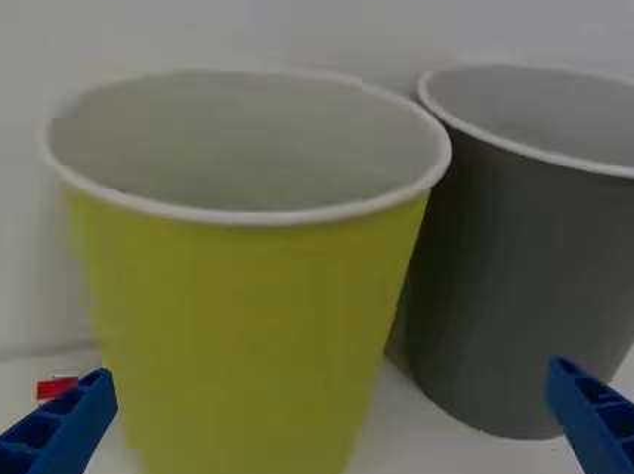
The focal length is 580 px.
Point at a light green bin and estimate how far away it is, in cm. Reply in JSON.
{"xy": [250, 331], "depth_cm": 25.8}
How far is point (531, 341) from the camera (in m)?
0.372
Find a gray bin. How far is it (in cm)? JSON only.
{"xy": [560, 257], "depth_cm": 33.2}
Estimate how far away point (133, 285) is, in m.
0.252
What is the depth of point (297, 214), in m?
0.225
